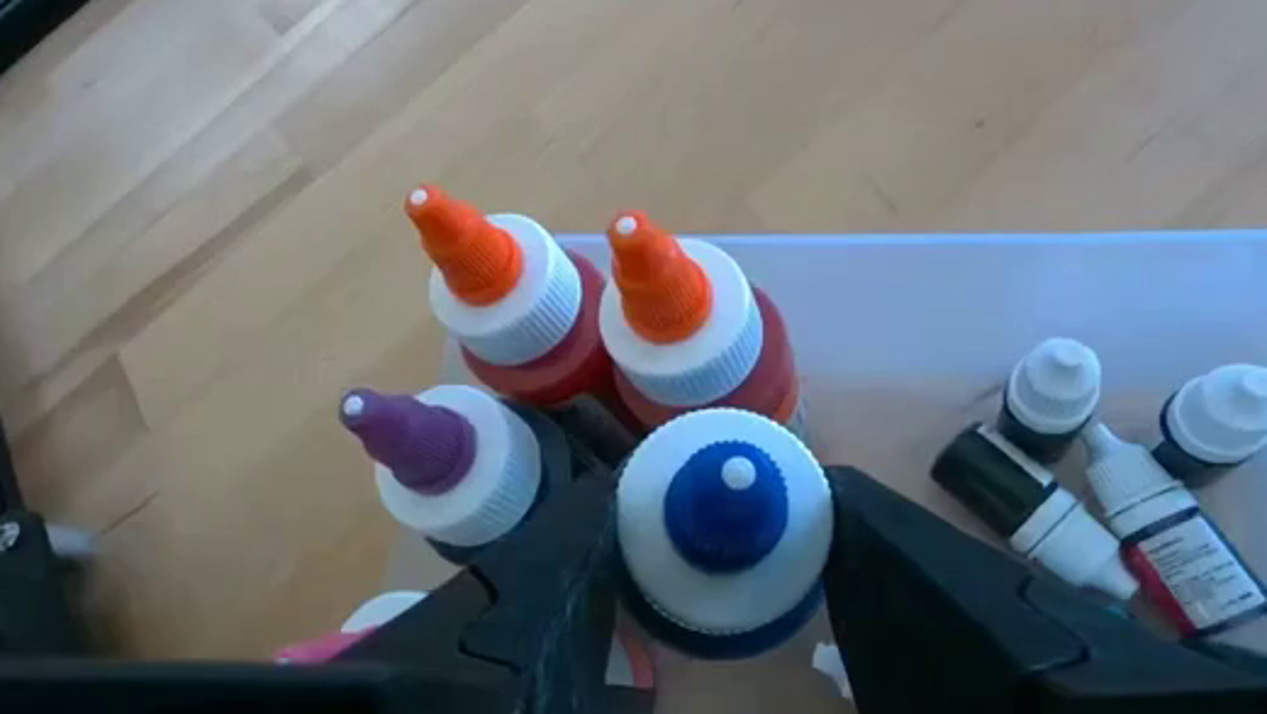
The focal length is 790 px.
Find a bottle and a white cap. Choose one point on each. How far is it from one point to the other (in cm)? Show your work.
Bottle: pixel (1207, 590), depth: about 16.0 cm
White cap: pixel (1229, 408), depth: about 16.2 cm
Offset across the image: about 3.8 cm
Depth offset = 16.2 - 16.0 = 0.2 cm
Total distance = sqrt(offset across the image^2 + depth offset^2) = sqrt(3.8^2 + 0.2^2) = 3.8 cm
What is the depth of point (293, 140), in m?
0.34
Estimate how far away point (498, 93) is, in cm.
31.2
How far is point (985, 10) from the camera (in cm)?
25.7
